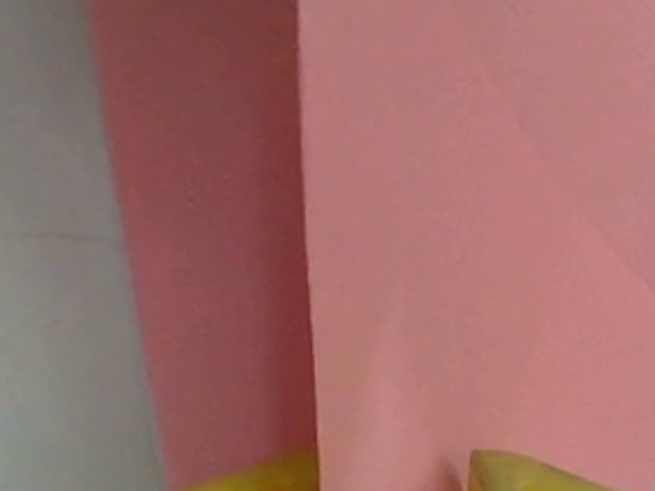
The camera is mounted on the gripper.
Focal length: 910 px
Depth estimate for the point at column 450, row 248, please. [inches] 4.7 inches
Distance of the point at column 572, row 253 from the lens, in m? 0.123 metres
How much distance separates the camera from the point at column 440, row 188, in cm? 12.1 centimetres
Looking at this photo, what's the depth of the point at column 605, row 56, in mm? 132 millimetres
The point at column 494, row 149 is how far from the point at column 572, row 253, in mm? 18 millimetres
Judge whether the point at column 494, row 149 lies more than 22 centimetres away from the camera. Nope
